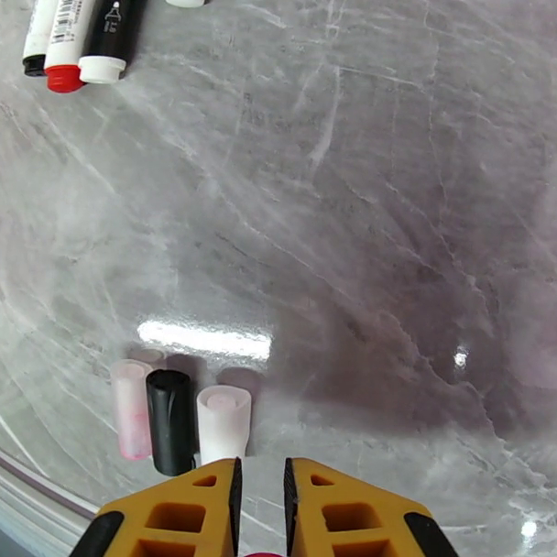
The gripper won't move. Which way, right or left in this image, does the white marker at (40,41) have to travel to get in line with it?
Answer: Right.
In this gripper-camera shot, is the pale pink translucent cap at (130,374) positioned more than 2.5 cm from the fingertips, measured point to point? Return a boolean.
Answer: True
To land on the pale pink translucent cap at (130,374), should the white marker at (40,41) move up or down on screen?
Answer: Down.
